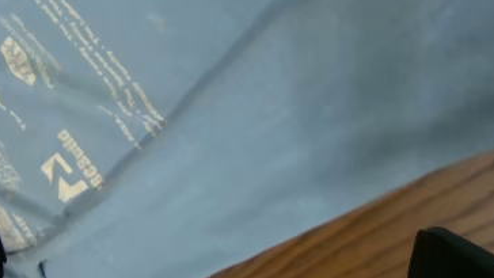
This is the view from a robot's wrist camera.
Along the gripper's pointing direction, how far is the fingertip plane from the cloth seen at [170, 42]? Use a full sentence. The along-axis distance from the fingertips to the cloth seen at [170, 42] works out to 15.7 cm.
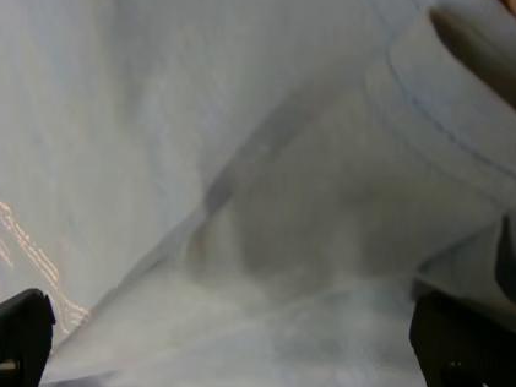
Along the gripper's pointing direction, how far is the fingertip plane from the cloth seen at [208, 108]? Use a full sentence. The along-axis distance from the fingertips to the cloth seen at [208, 108] works out to 4.4 cm.
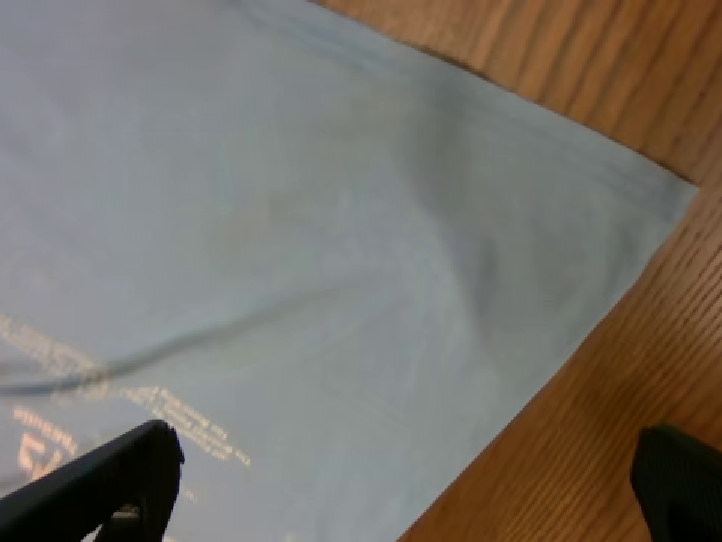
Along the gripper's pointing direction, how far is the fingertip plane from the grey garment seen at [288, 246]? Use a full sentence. The along-axis distance from the fingertips to the grey garment seen at [288, 246] works out to 15.0 cm.
